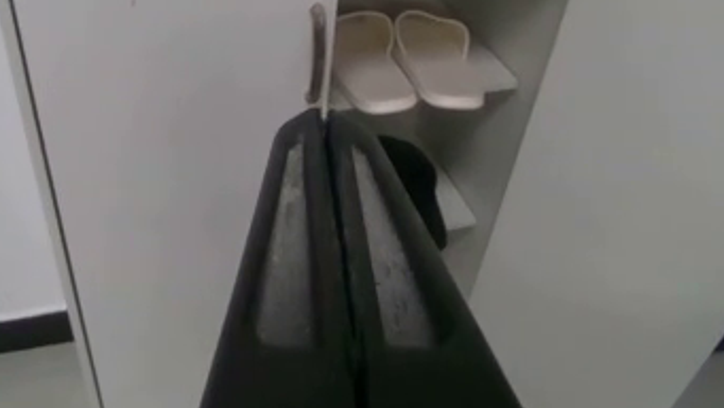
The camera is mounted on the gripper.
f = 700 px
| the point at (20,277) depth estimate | 92.5 cm |
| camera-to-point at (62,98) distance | 47.0 cm |
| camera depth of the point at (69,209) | 53.5 cm |
